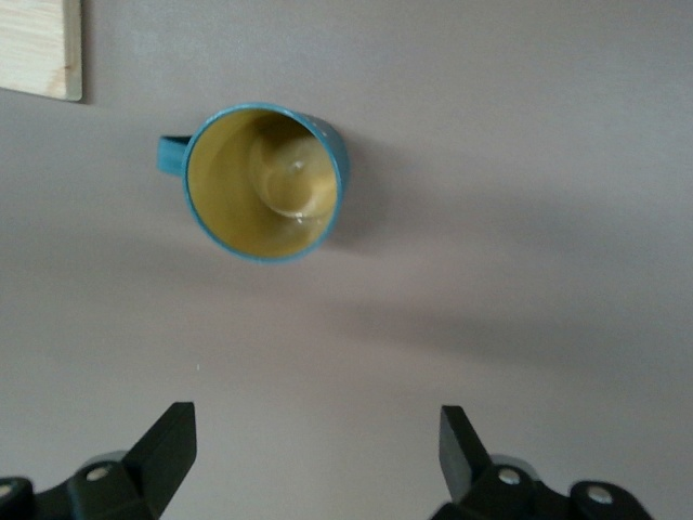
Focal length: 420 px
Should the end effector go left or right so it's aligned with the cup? left
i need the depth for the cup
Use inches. 12 in
